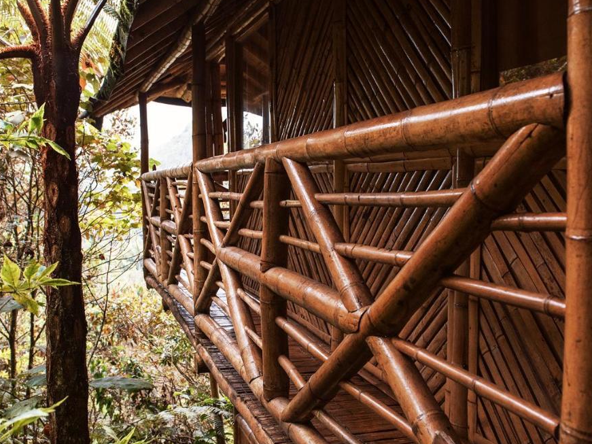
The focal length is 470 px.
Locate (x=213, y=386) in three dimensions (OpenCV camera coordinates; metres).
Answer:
(-1.00, 1.96, 5.51)

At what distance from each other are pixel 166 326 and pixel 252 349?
239 inches

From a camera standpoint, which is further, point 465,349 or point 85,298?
point 85,298

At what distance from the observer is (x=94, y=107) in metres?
4.57

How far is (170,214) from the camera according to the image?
4162 mm

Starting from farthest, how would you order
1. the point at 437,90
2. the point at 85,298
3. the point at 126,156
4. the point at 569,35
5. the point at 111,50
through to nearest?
1. the point at 85,298
2. the point at 126,156
3. the point at 111,50
4. the point at 437,90
5. the point at 569,35

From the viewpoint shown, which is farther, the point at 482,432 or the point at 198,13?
the point at 198,13

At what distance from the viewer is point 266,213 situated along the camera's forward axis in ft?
5.62

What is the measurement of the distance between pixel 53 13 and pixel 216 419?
3.44 meters

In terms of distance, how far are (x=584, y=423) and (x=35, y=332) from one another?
715cm

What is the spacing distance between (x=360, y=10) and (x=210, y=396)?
4.64 meters

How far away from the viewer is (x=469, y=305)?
2.00 metres

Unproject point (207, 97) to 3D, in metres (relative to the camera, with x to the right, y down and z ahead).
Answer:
(-0.94, -1.31, 4.86)

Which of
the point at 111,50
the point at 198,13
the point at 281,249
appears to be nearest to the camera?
the point at 281,249

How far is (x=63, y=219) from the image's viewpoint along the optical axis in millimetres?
2052

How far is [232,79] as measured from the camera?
4118 millimetres

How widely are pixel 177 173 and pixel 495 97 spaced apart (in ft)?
9.10

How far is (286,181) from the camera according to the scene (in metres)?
1.71

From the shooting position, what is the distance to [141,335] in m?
7.30

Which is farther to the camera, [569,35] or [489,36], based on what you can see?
[489,36]

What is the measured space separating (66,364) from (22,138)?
137 centimetres

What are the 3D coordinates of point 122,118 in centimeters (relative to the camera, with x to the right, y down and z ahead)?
(-312, -185, 810)

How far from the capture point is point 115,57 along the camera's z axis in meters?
2.94
